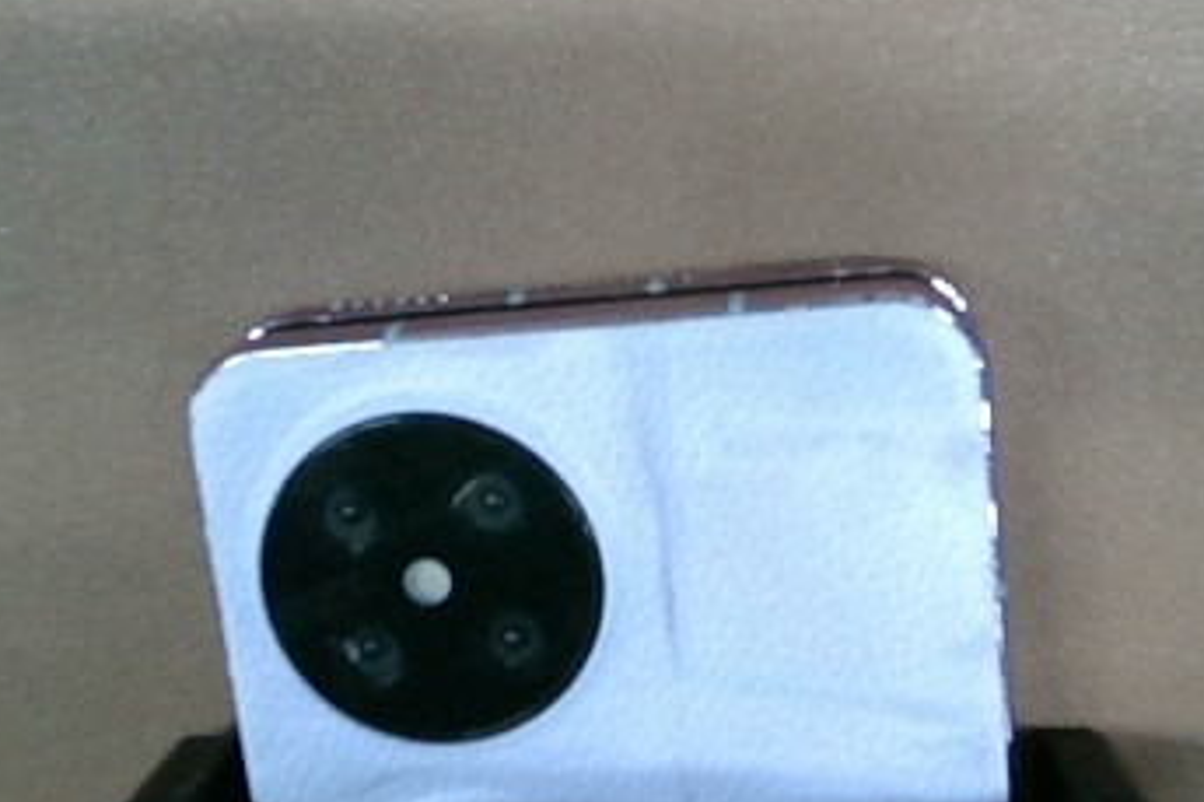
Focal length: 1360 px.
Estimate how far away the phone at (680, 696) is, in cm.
12.4
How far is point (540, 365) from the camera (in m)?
0.12
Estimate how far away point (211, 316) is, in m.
0.13
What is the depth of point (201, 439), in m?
0.12
